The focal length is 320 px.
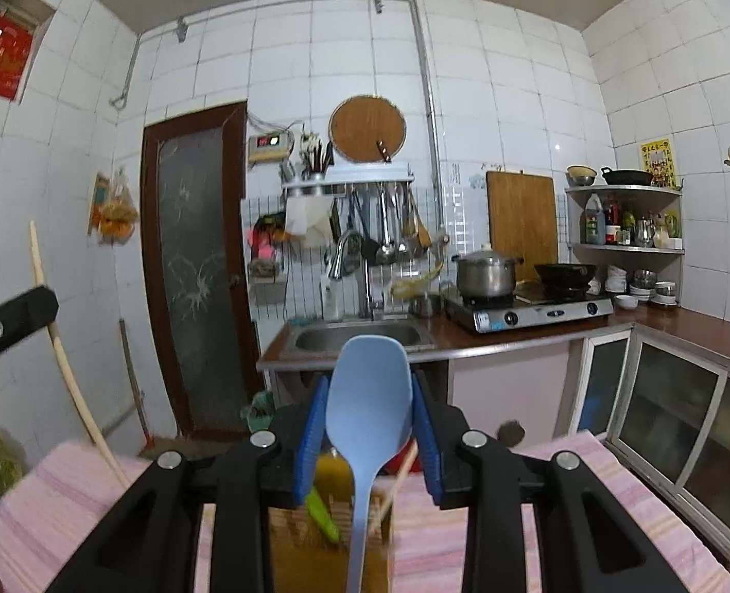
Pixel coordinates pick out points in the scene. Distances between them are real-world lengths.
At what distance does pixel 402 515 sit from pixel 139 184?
1879 mm

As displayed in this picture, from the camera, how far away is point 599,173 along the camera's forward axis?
1.39m

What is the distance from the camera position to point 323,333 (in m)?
1.24

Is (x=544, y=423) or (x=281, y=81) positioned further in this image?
(x=281, y=81)

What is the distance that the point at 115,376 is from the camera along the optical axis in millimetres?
1337

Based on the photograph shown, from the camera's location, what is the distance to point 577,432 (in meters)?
1.10

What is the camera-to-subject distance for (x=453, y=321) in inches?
49.85

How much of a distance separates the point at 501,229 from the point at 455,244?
0.873 feet

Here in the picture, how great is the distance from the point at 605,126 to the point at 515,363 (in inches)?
70.89

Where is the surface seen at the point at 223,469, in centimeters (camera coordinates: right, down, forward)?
(-3.5, 4.2, 6.3)

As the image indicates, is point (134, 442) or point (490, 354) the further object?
point (134, 442)

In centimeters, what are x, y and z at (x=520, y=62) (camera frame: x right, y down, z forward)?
(94.0, -142.2, 136.0)

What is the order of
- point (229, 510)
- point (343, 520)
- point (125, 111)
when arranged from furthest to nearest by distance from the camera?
point (125, 111)
point (343, 520)
point (229, 510)

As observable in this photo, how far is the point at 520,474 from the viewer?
2.56 inches

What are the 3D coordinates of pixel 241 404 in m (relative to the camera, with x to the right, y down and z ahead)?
(-0.691, 0.603, 1.611)

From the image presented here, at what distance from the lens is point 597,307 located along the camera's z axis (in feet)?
3.51

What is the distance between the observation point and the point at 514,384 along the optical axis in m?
1.08

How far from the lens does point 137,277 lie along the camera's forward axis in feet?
4.73

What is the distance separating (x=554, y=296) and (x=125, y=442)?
2350mm

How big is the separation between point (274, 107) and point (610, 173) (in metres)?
1.79

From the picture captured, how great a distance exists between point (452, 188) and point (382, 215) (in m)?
0.39

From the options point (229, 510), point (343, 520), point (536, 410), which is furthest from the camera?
point (536, 410)
